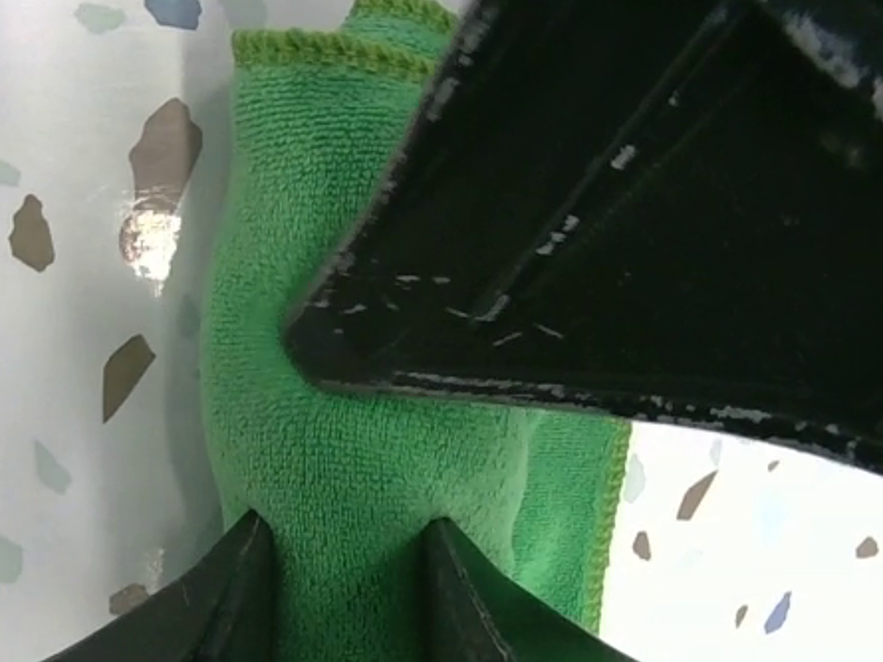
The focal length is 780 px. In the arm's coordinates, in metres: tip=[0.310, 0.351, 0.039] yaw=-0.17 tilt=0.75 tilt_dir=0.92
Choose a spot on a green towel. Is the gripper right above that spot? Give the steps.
Green towel: at (346, 472)
Where the gripper would land: (347, 530)
Error right in the image ≈ -0.007 m
Error up in the image ≈ 0.017 m
Image right, in the arm's axes = (cos(yaw), sin(yaw)) = (cos(-0.17), sin(-0.17)) = (0.986, -0.169)
Image up, in the arm's axes = (-sin(yaw), cos(yaw)) = (0.169, 0.986)
Move = error right × image right + error up × image up = -0.007 × (0.986, -0.169) + 0.017 × (0.169, 0.986) = (-0.004, 0.018) m
Goal = tip + move = (0.310, 0.351) + (-0.004, 0.018) = (0.306, 0.369) m
Distance to move = √((-0.004)² + 0.018²) = 0.018 m
Lined up (within 0.02 m)? 0.018 < 0.02, so yes
